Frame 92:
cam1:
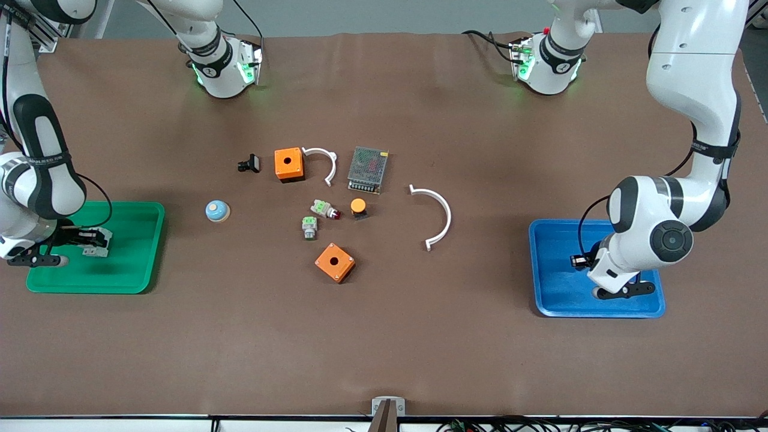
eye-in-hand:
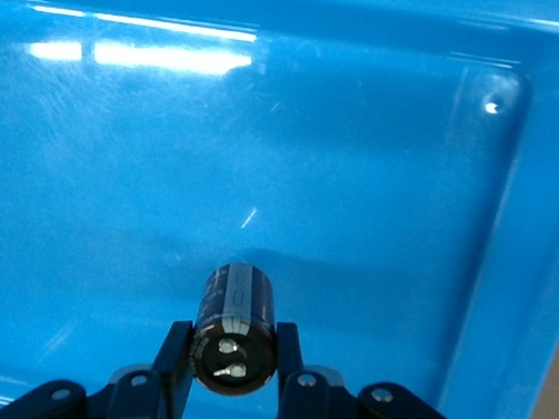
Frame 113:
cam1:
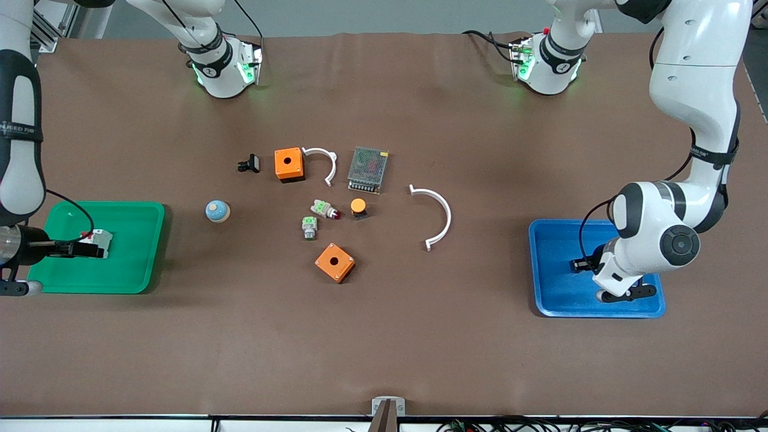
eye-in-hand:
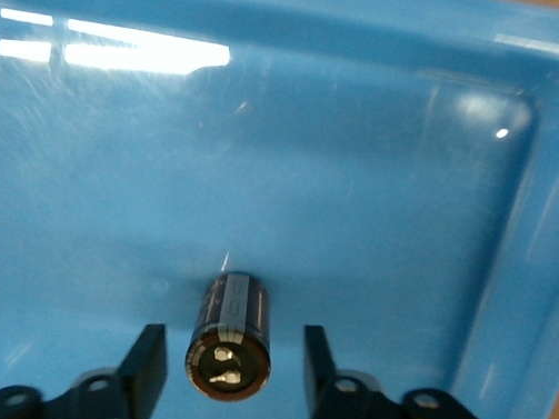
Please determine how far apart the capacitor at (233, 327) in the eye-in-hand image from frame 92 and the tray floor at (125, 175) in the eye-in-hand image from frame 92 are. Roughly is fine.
0.09 meters

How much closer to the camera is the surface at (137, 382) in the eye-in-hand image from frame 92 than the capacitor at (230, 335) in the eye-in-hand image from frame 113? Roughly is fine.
0.03 meters

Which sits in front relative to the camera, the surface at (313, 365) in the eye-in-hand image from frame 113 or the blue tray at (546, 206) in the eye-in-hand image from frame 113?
The surface at (313, 365) in the eye-in-hand image from frame 113

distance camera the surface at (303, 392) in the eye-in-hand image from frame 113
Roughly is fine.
0.21 meters

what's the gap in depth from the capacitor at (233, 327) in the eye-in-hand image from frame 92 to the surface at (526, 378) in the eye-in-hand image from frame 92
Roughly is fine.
0.04 meters

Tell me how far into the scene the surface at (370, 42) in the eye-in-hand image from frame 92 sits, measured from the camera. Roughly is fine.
0.17 meters

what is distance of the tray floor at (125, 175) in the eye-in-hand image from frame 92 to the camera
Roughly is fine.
0.20 meters

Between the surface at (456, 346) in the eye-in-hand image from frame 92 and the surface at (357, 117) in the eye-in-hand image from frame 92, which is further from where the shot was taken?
The surface at (456, 346) in the eye-in-hand image from frame 92

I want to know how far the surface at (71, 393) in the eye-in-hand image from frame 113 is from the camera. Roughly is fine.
0.11 meters

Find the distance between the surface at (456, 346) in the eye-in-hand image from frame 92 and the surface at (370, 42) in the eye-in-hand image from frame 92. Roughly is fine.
0.15 meters

